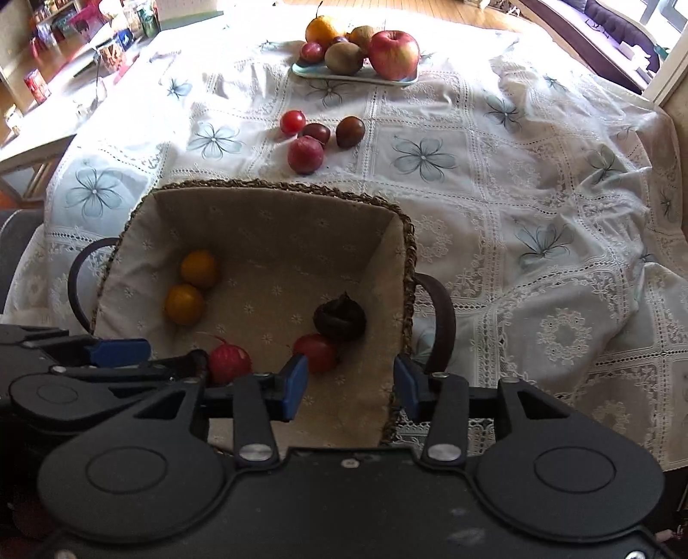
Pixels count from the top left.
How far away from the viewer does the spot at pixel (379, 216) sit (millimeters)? Its depth is about 232 millimeters.
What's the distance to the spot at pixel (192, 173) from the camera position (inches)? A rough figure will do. 13 inches.
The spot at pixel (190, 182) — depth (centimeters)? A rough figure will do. Estimated at 24 centimeters.
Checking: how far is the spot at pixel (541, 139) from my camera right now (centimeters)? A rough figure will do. Depth: 36 centimeters.
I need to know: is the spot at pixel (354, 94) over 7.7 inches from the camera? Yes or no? Yes
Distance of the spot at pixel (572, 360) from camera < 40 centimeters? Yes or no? Yes
